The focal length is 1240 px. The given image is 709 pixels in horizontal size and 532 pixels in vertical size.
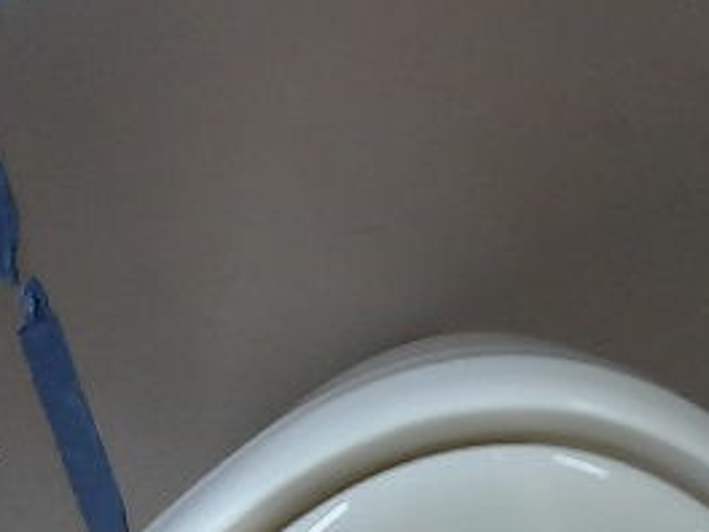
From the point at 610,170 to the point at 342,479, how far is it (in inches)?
5.67

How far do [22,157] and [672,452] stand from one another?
0.183 m

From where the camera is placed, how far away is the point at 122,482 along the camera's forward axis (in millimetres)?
288

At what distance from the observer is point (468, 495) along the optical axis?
15.1 cm

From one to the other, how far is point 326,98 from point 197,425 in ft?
0.260

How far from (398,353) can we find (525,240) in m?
0.038

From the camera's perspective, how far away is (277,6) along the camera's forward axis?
283 millimetres

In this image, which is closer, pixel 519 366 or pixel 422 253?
pixel 519 366

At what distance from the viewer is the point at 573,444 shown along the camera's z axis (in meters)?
0.153

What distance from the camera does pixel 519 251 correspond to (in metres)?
0.280

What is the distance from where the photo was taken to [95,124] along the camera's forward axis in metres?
0.286

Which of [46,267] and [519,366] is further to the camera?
[46,267]

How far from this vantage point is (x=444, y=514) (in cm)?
15.2

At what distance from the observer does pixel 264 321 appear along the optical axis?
285mm

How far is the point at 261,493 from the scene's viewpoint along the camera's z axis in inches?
6.16

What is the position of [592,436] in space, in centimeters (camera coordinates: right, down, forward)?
(3.0, 2.1, 15.2)

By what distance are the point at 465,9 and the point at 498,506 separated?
155mm

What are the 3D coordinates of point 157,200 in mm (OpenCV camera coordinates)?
(-43, -14, 286)

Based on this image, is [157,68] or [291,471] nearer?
[291,471]

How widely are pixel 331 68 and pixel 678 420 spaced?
5.98 inches

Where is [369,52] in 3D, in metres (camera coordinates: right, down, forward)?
(0.004, -0.047, 0.281)
